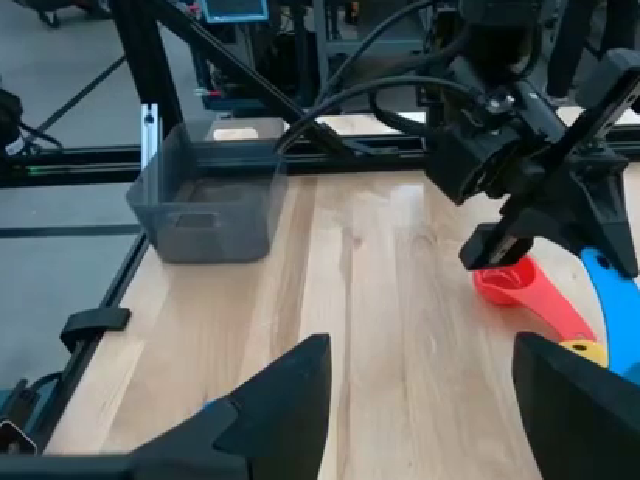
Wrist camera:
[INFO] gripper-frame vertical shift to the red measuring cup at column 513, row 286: down: 12.6 centimeters
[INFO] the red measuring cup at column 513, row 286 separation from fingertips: 37.7 centimeters
